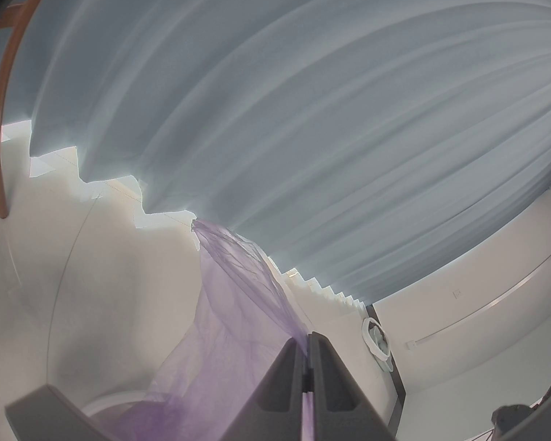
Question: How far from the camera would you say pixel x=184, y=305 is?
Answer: 45.8 centimeters

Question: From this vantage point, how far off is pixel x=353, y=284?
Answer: 117.4 centimeters

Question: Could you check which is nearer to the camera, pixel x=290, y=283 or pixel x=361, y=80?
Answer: Pixel x=361, y=80

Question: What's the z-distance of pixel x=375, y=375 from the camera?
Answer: 103.3 centimeters

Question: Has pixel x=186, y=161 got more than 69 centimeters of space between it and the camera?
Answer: Nope

